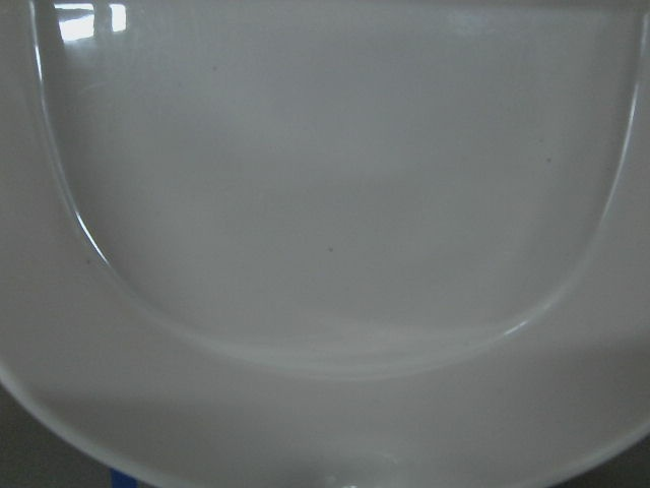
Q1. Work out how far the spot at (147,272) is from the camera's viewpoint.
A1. About 16.2 cm.

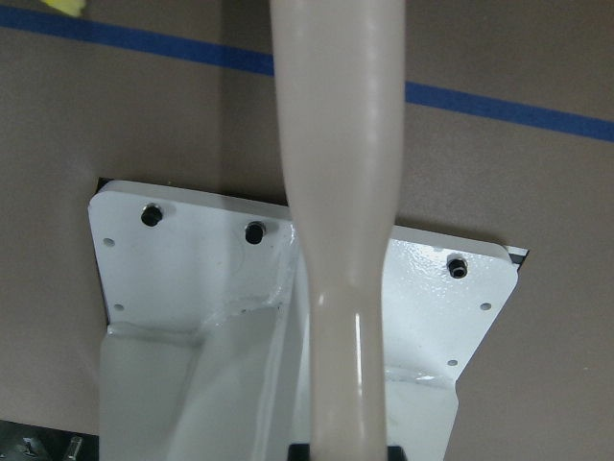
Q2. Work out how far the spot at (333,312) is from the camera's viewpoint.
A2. About 11.7 cm.

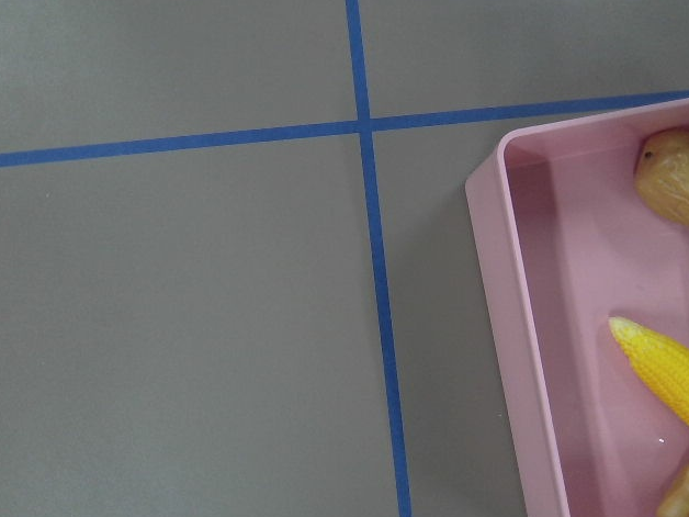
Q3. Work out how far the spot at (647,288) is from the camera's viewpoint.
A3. About 41.2 cm.

